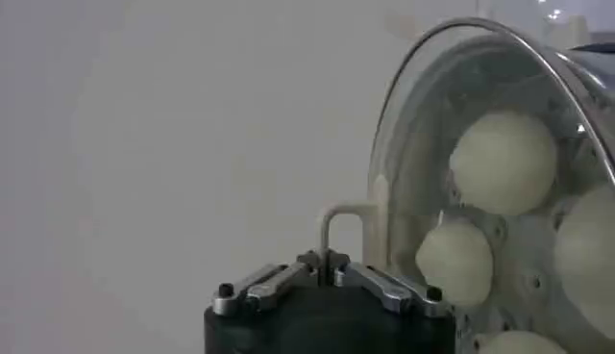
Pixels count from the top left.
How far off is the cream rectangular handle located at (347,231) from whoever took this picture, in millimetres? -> 466 millimetres
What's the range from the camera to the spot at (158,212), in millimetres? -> 422 millimetres
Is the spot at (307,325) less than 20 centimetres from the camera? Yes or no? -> yes
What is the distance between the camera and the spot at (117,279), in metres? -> 0.411 metres
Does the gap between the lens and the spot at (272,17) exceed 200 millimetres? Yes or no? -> yes
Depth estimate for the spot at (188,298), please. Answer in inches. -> 16.4 inches
